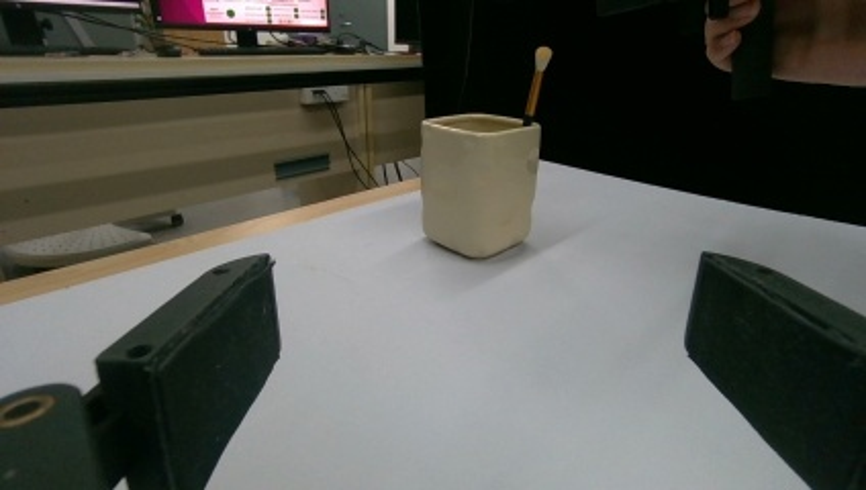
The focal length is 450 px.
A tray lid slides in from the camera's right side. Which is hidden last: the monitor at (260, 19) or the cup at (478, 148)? the monitor
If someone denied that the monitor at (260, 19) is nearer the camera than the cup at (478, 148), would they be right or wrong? right
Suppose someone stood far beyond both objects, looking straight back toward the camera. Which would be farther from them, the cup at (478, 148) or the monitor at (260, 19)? the cup
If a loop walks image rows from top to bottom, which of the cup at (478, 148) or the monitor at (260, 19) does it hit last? the cup
